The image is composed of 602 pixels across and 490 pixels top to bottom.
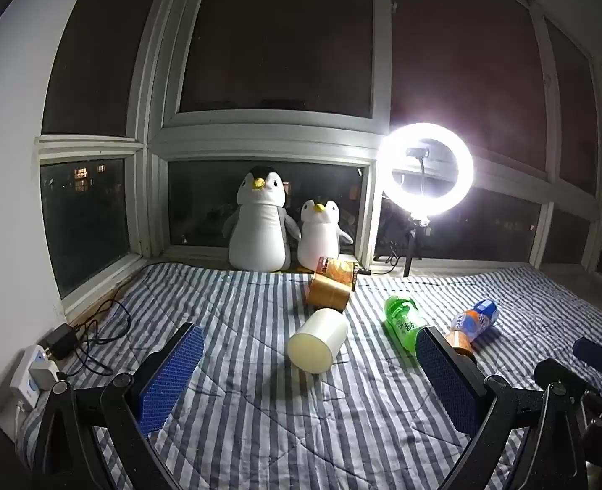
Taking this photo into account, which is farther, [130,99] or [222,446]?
[130,99]

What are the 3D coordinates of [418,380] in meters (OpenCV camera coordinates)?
(0.185, 0.214, 0.339)

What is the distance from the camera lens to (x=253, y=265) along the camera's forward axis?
2.257ft

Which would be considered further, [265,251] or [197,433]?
[265,251]

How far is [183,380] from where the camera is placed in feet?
0.268

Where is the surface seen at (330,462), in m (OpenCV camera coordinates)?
(0.030, 0.244, 0.213)

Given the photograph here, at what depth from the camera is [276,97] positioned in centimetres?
66.8

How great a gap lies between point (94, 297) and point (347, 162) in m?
0.783

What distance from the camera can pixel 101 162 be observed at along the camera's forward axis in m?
0.531

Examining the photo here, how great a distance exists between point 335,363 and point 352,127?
0.610m

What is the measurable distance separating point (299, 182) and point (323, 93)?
286 mm

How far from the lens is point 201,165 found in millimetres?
757

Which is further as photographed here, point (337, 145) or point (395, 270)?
point (395, 270)

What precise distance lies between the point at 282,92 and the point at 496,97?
0.799 meters

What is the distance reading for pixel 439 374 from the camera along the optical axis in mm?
82

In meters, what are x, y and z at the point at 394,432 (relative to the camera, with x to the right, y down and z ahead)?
(0.116, 0.237, 0.249)

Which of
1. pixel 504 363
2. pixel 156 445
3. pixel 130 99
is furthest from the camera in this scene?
pixel 130 99

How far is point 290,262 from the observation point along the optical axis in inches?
29.28

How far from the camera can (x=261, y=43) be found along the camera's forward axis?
1.997ft

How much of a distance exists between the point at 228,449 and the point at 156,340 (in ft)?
0.816

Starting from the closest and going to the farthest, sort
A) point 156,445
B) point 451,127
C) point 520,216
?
point 156,445, point 451,127, point 520,216

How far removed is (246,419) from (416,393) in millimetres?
247

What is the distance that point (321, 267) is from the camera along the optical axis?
1.915 feet
